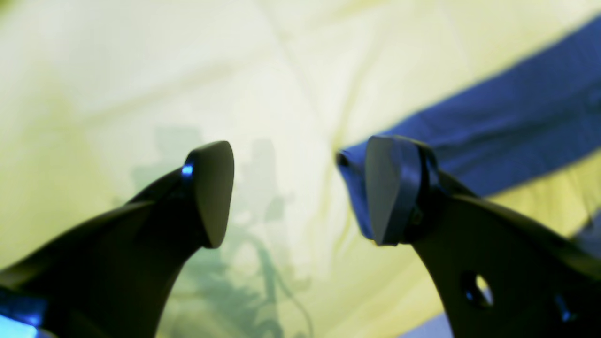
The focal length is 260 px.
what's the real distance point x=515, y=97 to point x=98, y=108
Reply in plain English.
roughly 530 mm
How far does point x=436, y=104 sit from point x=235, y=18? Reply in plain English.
About 276 mm, straight-line.
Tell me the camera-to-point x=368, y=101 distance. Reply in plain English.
About 324 mm from the camera.
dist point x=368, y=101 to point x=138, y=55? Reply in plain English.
Best guess: 283 mm.
